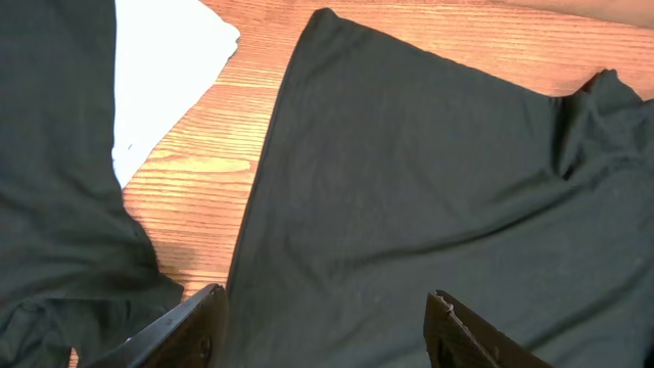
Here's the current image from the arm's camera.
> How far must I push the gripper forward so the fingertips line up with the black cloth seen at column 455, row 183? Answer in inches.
12 inches
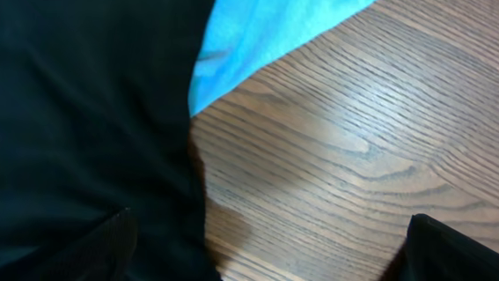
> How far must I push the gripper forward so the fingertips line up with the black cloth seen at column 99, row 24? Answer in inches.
5 inches
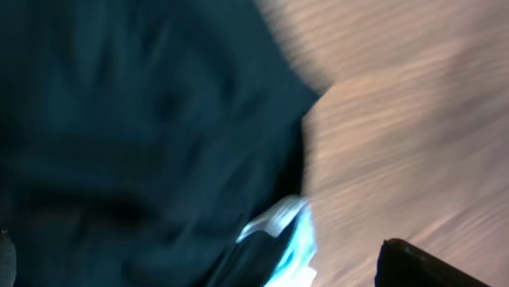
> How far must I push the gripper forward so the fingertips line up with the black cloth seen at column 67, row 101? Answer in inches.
5 inches
